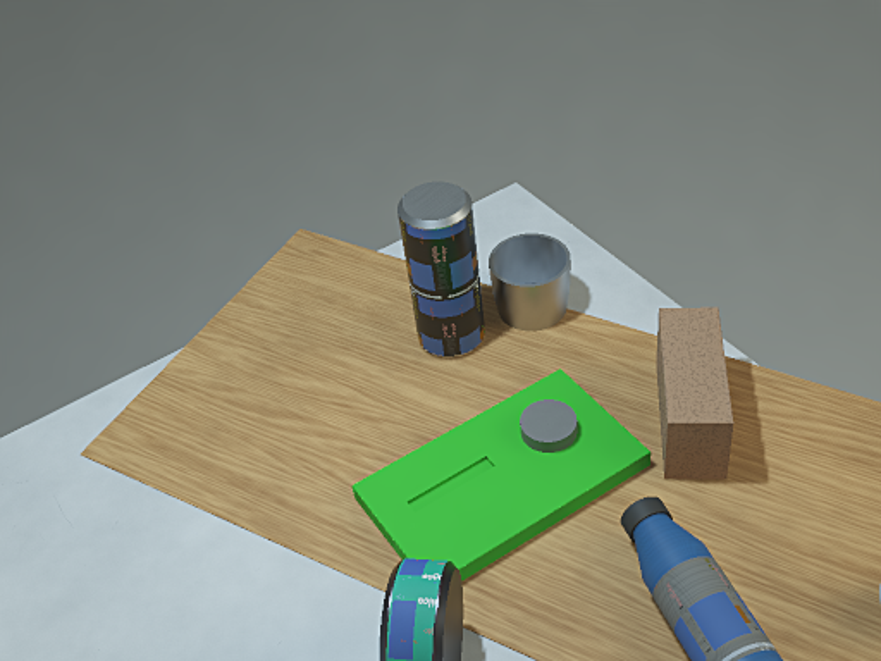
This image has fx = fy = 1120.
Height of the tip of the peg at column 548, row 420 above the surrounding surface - 1 centimeter
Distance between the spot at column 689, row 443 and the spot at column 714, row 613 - 13 centimeters
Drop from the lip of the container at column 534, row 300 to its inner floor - 5 centimeters
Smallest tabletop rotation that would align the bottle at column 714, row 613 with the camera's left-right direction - 70°
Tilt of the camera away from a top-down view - 47°
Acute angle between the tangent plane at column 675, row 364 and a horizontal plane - 0°
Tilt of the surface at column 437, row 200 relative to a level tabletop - 0°
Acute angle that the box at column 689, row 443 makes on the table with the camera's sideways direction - 85°
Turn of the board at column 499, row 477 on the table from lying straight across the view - 33°
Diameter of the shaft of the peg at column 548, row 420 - 4 centimeters
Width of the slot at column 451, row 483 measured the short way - 1 centimeter
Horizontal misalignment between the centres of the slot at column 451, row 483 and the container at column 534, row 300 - 20 centimeters
